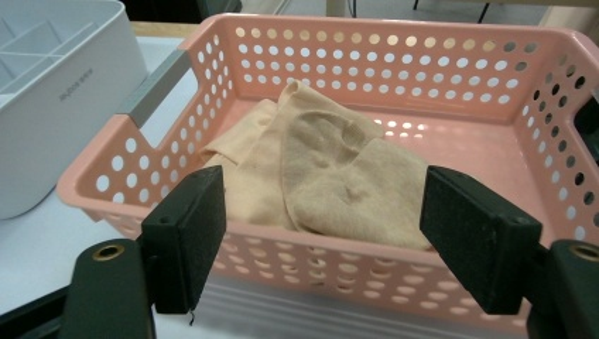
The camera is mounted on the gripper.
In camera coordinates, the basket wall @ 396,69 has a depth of 27.3 cm.
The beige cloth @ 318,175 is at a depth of 23.3 cm.
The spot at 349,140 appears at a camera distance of 24.8 cm.
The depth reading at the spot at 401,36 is 25.3 cm.
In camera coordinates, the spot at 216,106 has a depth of 28.4 cm.
